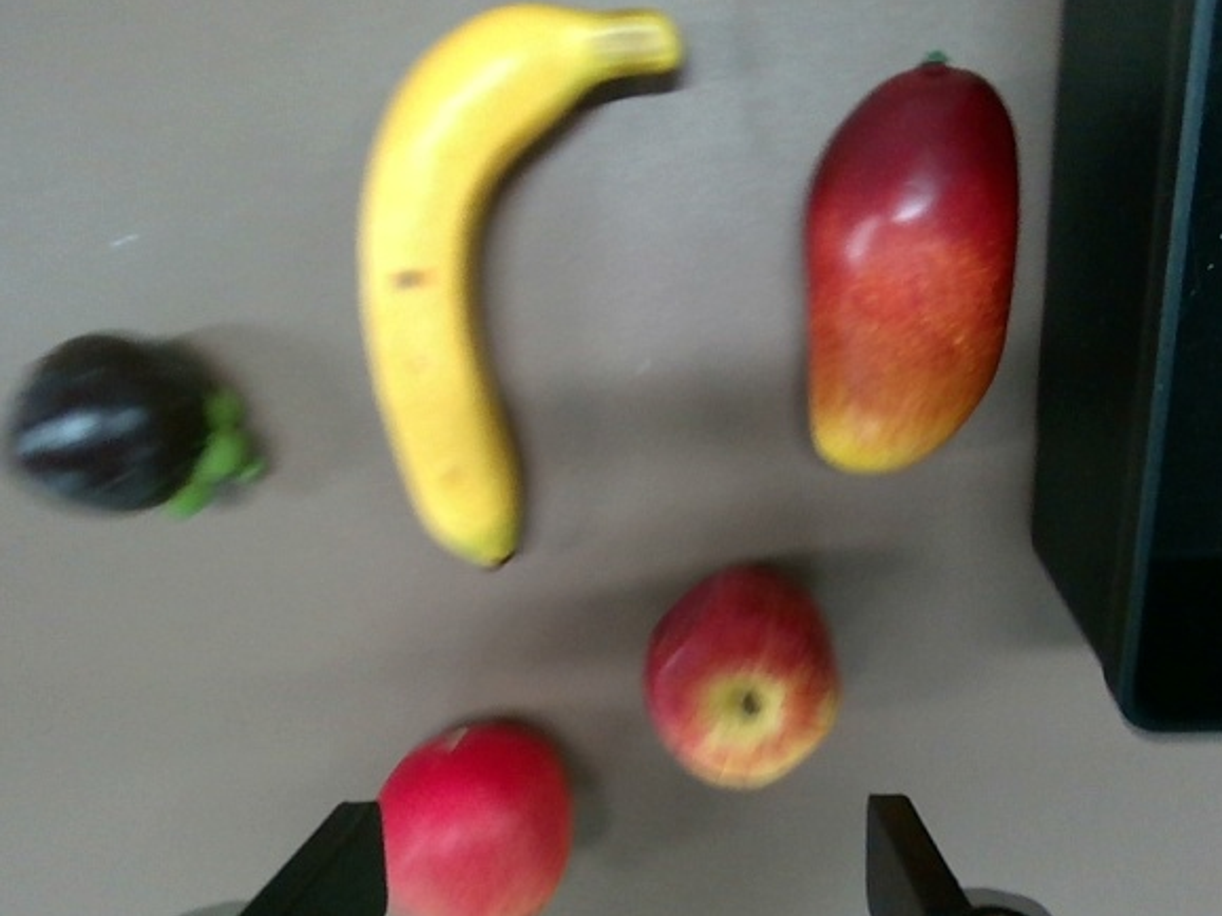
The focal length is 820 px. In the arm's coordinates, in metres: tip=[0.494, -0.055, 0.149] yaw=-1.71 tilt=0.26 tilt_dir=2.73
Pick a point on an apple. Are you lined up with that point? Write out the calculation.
Apple: pixel (739, 678)
Where the gripper would land: (683, 532)
Offset right in the image ~ 0.021 m
Offset up in the image ~ -0.030 m
Image right, in the arm's axes = (cos(yaw), sin(yaw)) = (cos(-1.71), sin(-1.71)) = (-0.139, -0.990)
Image up, in the arm's axes = (-sin(yaw), cos(yaw)) = (0.990, -0.139)
Move = offset right * image right + offset up * image up = 0.021 * (-0.139, -0.990) + (-0.030) * (0.990, -0.139) = (-0.033, -0.017) m
New position = tip + move = (0.494, -0.055) + (-0.033, -0.017) = (0.461, -0.072) m
Distance to move = sqrt((-0.033)**2 + (-0.017)**2) = 0.037 m
Lined up (within 0.02 m)? 0.037 >= 0.02, so no
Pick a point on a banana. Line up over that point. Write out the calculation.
Banana: pixel (503, 77)
Where the gripper would land: (683, 532)
Offset right in the image ~ -0.048 m
Offset up in the image ~ 0.155 m
Image right, in the arm's axes = (cos(yaw), sin(yaw)) = (cos(-1.71), sin(-1.71)) = (-0.139, -0.990)
Image up, in the arm's axes = (-sin(yaw), cos(yaw)) = (0.990, -0.139)
Move = offset right * image right + offset up * image up = -0.048 * (-0.139, -0.990) + 0.155 * (0.990, -0.139) = (0.160, 0.026) m
New position = tip + move = (0.494, -0.055) + (0.160, 0.026) = (0.654, -0.029) m
Distance to move = sqrt(0.160**2 + 0.026**2) = 0.162 m
Lined up to begin with (within 0.02 m)? 0.162 >= 0.02, so no
